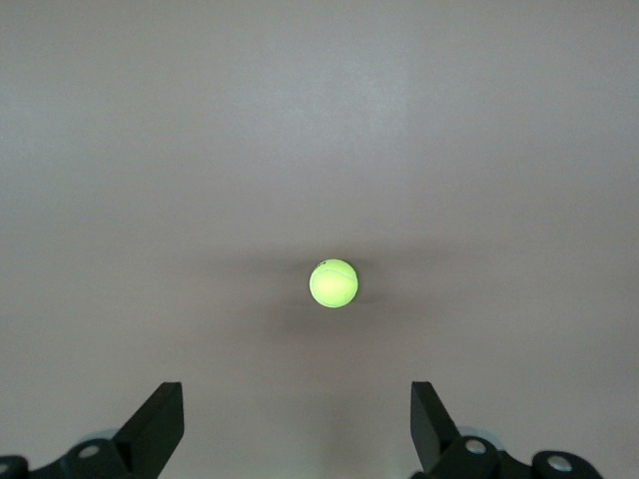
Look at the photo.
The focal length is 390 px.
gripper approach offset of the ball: 341 mm
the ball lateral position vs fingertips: right: 24 mm
